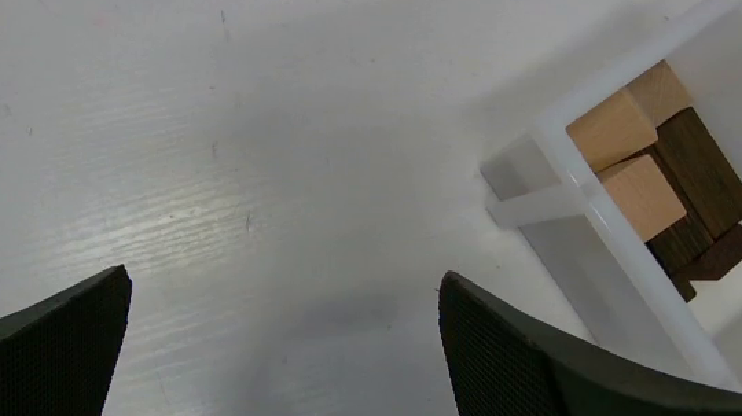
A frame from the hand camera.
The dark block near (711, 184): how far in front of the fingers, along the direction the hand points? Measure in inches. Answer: 3.8
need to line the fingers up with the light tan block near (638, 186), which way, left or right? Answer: right
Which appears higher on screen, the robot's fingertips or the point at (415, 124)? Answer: the point at (415, 124)
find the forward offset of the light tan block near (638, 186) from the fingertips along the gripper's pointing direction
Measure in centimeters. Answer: 7.0
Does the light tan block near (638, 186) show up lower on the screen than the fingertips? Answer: no
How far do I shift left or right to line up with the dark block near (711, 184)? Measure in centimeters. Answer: 20.3 right
